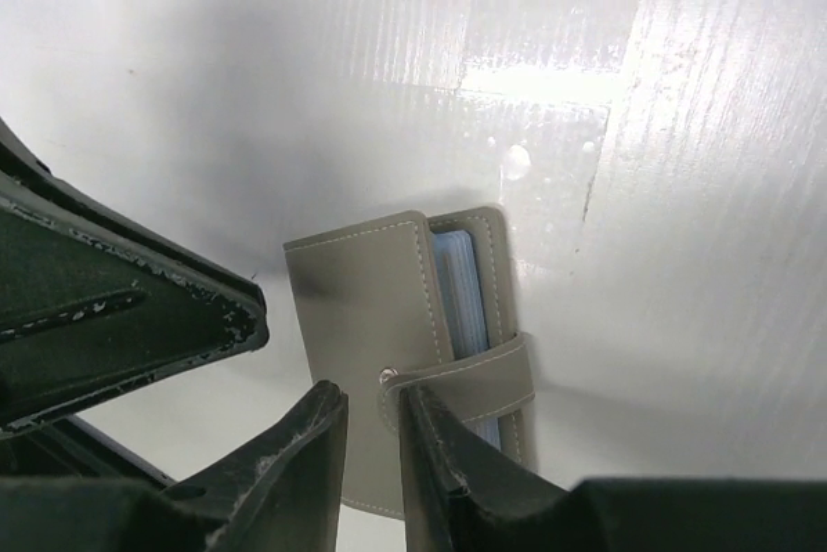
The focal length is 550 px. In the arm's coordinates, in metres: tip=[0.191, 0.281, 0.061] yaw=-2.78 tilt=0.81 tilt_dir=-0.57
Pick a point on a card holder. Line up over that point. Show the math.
Card holder: at (364, 281)
Spot straight below the gripper: (425, 364)
Gap right in the image ~ -0.024 m
Gap up in the image ~ 0.024 m
Image right, in the arm's axes = (cos(yaw), sin(yaw)) = (cos(-2.78), sin(-2.78)) = (-0.935, -0.354)
Image up, in the arm's axes = (-sin(yaw), cos(yaw)) = (0.354, -0.935)
Move = gap right * image right + gap up * image up = -0.024 * (-0.935, -0.354) + 0.024 * (0.354, -0.935) = (0.031, -0.014) m
Goal = tip + move = (0.191, 0.281) + (0.031, -0.014) = (0.222, 0.267) m
Distance to move = sqrt(0.031**2 + (-0.014)**2) = 0.034 m
Lined up already (within 0.02 m)? 0.034 >= 0.02, so no
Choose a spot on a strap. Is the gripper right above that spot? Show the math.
Strap: at (487, 385)
Spot straight below the gripper: (425, 364)
Gap right in the image ~ 0.019 m
Gap up in the image ~ -0.005 m
Image right, in the arm's axes = (cos(yaw), sin(yaw)) = (cos(-2.78), sin(-2.78)) = (-0.935, -0.354)
Image up, in the arm's axes = (-sin(yaw), cos(yaw)) = (0.354, -0.935)
Move = gap right * image right + gap up * image up = 0.019 * (-0.935, -0.354) + (-0.005) * (0.354, -0.935) = (-0.020, -0.002) m
Goal = tip + move = (0.191, 0.281) + (-0.020, -0.002) = (0.171, 0.279) m
Distance to move = sqrt((-0.020)**2 + (-0.002)**2) = 0.02010 m
Lined up (within 0.02 m)? 0.02010 >= 0.02, so no
